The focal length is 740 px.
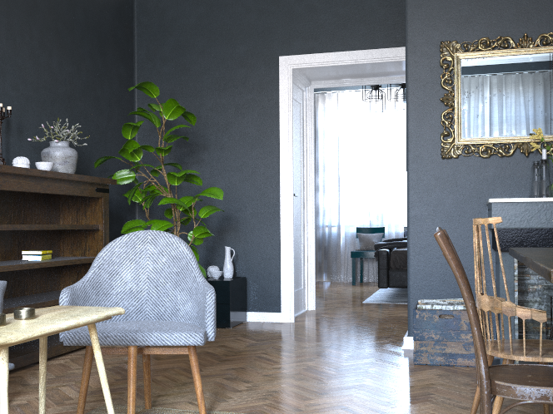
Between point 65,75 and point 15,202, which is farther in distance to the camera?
point 65,75

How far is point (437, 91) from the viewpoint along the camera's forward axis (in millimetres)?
4940

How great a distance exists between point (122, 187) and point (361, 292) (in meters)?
3.80

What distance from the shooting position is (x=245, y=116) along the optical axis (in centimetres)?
645

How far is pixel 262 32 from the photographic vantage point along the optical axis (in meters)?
6.43

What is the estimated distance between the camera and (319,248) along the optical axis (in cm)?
1093

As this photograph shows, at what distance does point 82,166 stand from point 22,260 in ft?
4.05

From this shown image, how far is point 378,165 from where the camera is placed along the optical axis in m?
10.7

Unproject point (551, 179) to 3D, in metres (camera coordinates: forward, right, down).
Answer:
(4.76, 1.74, -0.17)

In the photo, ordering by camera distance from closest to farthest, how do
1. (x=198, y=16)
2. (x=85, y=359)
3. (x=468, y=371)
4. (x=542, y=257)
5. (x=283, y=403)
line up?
(x=542, y=257) < (x=85, y=359) < (x=283, y=403) < (x=468, y=371) < (x=198, y=16)

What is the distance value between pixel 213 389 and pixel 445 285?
1905 millimetres

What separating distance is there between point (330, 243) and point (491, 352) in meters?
8.17

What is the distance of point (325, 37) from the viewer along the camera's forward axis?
6.29 meters

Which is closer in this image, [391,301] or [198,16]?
[198,16]

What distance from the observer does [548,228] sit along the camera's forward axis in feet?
13.7

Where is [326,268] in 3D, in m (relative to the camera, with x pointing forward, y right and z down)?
(10.89, 0.73, 0.90)

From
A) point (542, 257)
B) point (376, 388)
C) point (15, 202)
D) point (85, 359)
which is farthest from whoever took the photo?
point (15, 202)

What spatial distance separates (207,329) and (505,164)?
2648 mm

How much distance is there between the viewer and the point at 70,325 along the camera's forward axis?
84.8 inches

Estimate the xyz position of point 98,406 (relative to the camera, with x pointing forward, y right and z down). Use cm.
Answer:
(332, -81, 91)

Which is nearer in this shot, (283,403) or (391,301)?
(283,403)

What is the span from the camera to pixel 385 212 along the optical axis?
10.7m

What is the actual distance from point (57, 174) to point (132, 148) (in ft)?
2.84
